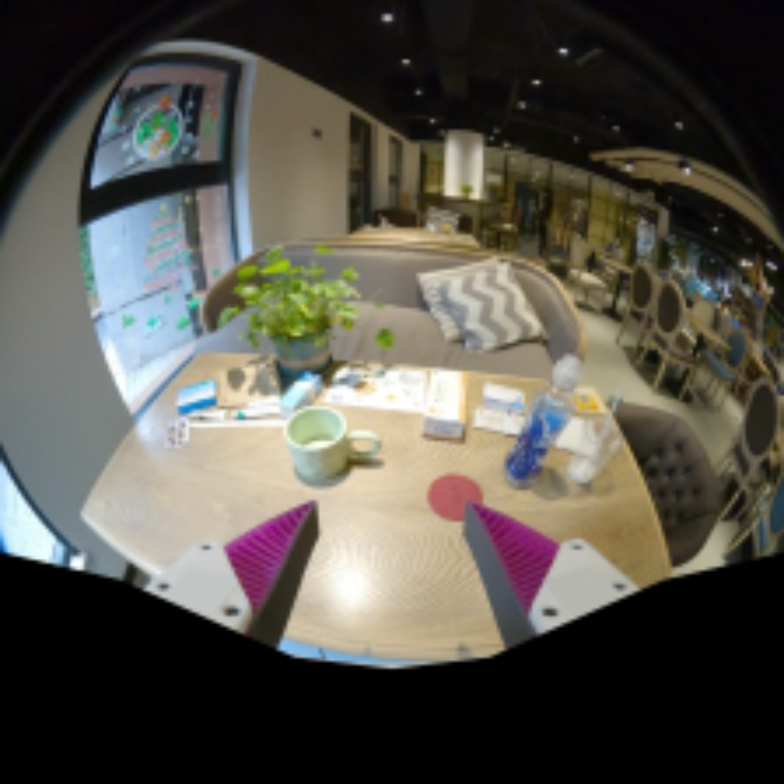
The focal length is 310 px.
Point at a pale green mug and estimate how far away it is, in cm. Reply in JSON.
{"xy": [327, 432], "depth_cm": 53.4}
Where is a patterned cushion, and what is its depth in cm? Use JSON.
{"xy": [491, 313], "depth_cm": 130.0}
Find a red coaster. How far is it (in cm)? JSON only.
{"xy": [446, 495], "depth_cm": 47.1}
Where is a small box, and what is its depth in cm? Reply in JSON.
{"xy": [446, 411], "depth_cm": 55.9}
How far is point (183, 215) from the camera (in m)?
1.13
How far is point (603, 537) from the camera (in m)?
0.38
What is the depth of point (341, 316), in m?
0.62
